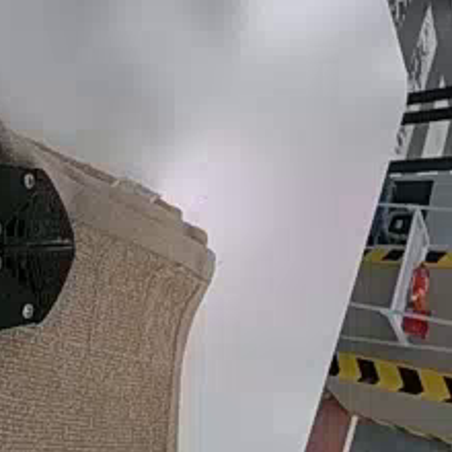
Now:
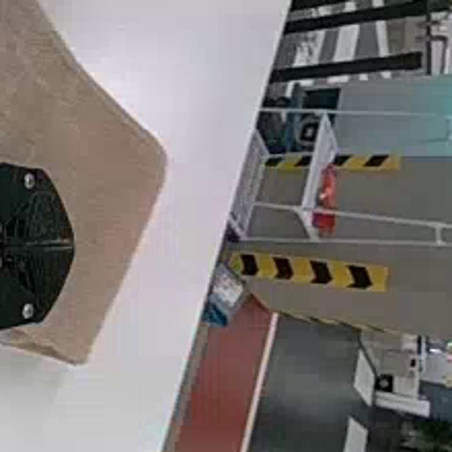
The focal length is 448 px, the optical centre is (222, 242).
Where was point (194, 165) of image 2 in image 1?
[293, 325]
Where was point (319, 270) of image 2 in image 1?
[408, 378]
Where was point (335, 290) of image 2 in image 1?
[428, 403]
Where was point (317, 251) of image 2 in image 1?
[406, 357]
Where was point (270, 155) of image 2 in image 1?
hidden
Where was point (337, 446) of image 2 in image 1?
out of view
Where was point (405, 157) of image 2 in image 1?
out of view
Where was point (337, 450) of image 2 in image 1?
out of view
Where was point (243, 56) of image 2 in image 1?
[351, 193]
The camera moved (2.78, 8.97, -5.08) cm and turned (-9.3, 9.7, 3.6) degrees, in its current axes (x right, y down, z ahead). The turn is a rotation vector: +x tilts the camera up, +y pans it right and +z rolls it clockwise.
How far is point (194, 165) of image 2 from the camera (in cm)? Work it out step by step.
Same point in image 1: (293, 325)
Lens distortion: small
With the camera's turn undone = (293, 325) rotated by (9.3, -9.7, -3.6) degrees = (219, 249)
Disparity in y = 249 − 165 = 84 px
Pixels from centre = 249 − 242 = 7 px
Depth = (focal length × move down − pixels from centre × move ahead) / disparity = (448 × 8.97 − 7 × (-5.08)) / 84 = (4018.56 − (-35.56)) / 84 = 4054.12 / 84 = 48.3 cm
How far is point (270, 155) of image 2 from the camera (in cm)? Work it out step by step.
Same point in image 1: hidden, so can't triangulate
Depth by eye ≈ 256.4 cm
